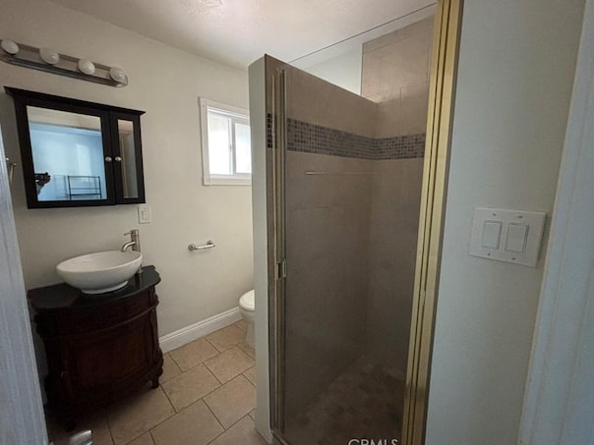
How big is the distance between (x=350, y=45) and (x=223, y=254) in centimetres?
201

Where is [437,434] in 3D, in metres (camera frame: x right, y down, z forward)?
(0.37, 0.56, 0.68)

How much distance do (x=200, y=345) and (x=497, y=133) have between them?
8.01ft

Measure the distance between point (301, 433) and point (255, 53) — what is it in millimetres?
2576

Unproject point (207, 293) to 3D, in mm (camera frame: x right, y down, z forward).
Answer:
(-813, 643, 2335)

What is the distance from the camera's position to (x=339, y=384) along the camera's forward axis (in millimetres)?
1752

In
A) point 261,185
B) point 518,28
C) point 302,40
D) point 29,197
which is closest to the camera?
point 518,28

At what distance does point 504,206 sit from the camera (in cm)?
52

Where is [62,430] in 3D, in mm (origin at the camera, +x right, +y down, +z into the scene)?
(-1293, 1147, 1430)

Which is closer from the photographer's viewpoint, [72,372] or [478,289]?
[478,289]

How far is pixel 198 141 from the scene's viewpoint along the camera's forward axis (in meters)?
2.10

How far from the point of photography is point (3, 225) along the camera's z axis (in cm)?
35

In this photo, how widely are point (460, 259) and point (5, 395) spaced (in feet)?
2.63

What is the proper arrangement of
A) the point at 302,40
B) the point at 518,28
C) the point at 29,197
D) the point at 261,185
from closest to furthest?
the point at 518,28 → the point at 261,185 → the point at 29,197 → the point at 302,40

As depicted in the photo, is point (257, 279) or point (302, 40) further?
point (302, 40)

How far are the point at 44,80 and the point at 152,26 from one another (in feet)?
2.32

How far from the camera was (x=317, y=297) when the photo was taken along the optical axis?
5.22 ft

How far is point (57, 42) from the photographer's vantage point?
1.47 m

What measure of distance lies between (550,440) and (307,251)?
45.3 inches

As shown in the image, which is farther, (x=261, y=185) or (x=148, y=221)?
(x=148, y=221)

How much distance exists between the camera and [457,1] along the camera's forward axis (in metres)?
0.54

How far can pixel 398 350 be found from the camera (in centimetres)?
184

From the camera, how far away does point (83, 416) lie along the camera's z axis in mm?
1399
